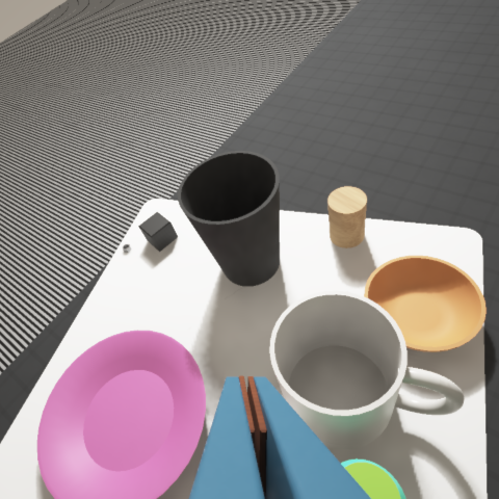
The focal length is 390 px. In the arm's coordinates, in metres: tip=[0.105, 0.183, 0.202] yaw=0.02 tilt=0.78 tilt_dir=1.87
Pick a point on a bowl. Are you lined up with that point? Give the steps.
Bowl: pixel (428, 301)
Going straight down, the gripper lands at: (303, 495)
Gap right in the picture ≈ 0.126 m
Gap up in the picture ≈ 0.138 m
Picture right, in the arm's axes = (cos(yaw), sin(yaw)) = (cos(0.02), sin(0.02)) = (1.000, 0.020)
Picture up, in the arm's axes = (-sin(yaw), cos(yaw)) = (-0.020, 1.000)
Move = gap right * picture right + gap up * picture up = 0.126 * (1.000, 0.020) + 0.138 * (-0.020, 1.000) = (0.123, 0.141) m
Goal = tip + move = (0.105, 0.183) + (0.123, 0.141) = (0.228, 0.324) m
Distance to move = sqrt(0.123^2 + 0.141^2) = 0.187 m
Lined up (within 0.02 m)? 0.187 >= 0.02, so no
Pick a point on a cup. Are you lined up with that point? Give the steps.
Cup: pixel (233, 198)
Going straight down, the gripper lands at: (303, 495)
Gap right in the picture ≈ -0.030 m
Gap up in the picture ≈ 0.246 m
Picture right, in the arm's axes = (cos(yaw), sin(yaw)) = (cos(0.02), sin(0.02)) = (1.000, 0.020)
Picture up, in the arm's axes = (-sin(yaw), cos(yaw)) = (-0.020, 1.000)
Move = gap right * picture right + gap up * picture up = -0.030 * (1.000, 0.020) + 0.246 * (-0.020, 1.000) = (-0.035, 0.245) m
Goal = tip + move = (0.105, 0.183) + (-0.035, 0.245) = (0.070, 0.428) m
Distance to move = sqrt((-0.035)^2 + 0.245^2) = 0.247 m
Lined up (within 0.02 m)? 0.247 >= 0.02, so no
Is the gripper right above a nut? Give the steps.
Nut: pixel (125, 247)
Going straight down, the gripper lands at: (303, 495)
Gap right in the picture ≈ -0.176 m
Gap up in the picture ≈ 0.259 m
Picture right, in the arm's axes = (cos(yaw), sin(yaw)) = (cos(0.02), sin(0.02)) = (1.000, 0.020)
Picture up, in the arm's axes = (-sin(yaw), cos(yaw)) = (-0.020, 1.000)
Move = gap right * picture right + gap up * picture up = -0.176 * (1.000, 0.020) + 0.259 * (-0.020, 1.000) = (-0.181, 0.255) m
Goal = tip + move = (0.105, 0.183) + (-0.181, 0.255) = (-0.076, 0.438) m
Distance to move = sqrt((-0.181)^2 + 0.255^2) = 0.313 m
Lined up (within 0.02 m)? 0.313 >= 0.02, so no
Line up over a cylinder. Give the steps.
Cylinder: pixel (347, 216)
Going straight down, the gripper lands at: (303, 495)
Gap right in the picture ≈ 0.072 m
Gap up in the picture ≈ 0.211 m
Picture right, in the arm's axes = (cos(yaw), sin(yaw)) = (cos(0.02), sin(0.02)) = (1.000, 0.020)
Picture up, in the arm's axes = (-sin(yaw), cos(yaw)) = (-0.020, 1.000)
Move = gap right * picture right + gap up * picture up = 0.072 * (1.000, 0.020) + 0.211 * (-0.020, 1.000) = (0.068, 0.212) m
Goal = tip + move = (0.105, 0.183) + (0.068, 0.212) = (0.173, 0.395) m
Distance to move = sqrt(0.068^2 + 0.212^2) = 0.223 m
Lined up before moving (within 0.02 m)? 0.223 >= 0.02, so no
